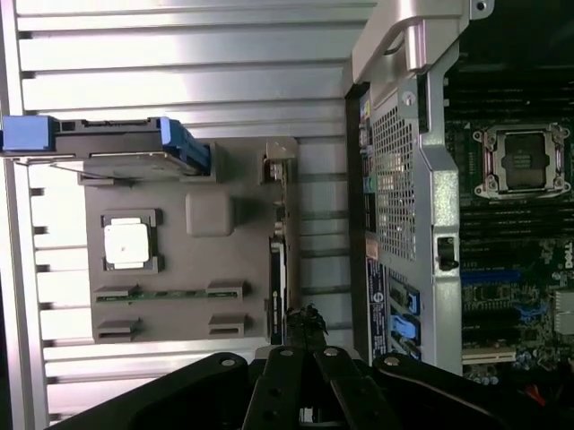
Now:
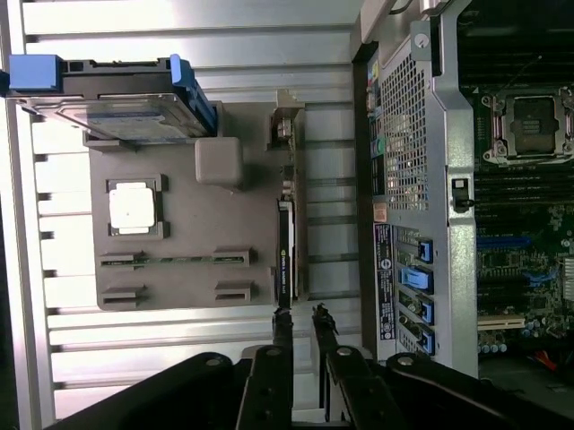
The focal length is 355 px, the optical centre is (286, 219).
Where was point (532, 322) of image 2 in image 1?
[523, 354]
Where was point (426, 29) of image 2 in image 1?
[413, 86]
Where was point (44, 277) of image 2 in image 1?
[40, 309]
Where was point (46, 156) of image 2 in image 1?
[42, 190]
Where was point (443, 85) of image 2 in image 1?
[430, 142]
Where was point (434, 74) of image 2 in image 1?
[421, 131]
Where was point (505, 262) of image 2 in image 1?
[496, 295]
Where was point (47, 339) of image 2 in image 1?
[42, 371]
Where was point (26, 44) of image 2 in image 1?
[22, 80]
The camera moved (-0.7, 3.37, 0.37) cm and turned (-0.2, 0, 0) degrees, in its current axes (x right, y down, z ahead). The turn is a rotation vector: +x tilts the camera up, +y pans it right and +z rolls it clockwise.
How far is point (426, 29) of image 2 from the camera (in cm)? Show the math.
Match in image 1: (413, 86)
Lens distortion: small
With the camera's turn undone = (413, 86) rotated by (0.2, 0, 0) degrees = (413, 85)
Disparity in y = 85 - 29 = 56 px
Pixels from centre = 85 - 219 = -134 px
Depth = (focal length * move down - pixels from centre * move ahead) / disparity = (355 * 3.37 - (-134) * 0.37) / 56 = (1196.35 - (-49.58)) / 56 = 1245.93 / 56 = 22.2 cm
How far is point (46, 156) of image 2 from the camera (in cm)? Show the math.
Match in image 1: (42, 190)
Lens distortion: small
With the camera's turn undone = (42, 190) rotated by (0.2, 0, 0) degrees = (42, 189)
Disparity in y = 189 - 156 = 33 px
Pixels from centre = 189 - 219 = -30 px
Depth = (focal length * move down - pixels from centre * move ahead) / disparity = (355 * 3.37 - (-30) * 0.37) / 33 = (1196.35 - (-11.1)) / 33 = 1207.45 / 33 = 36.6 cm
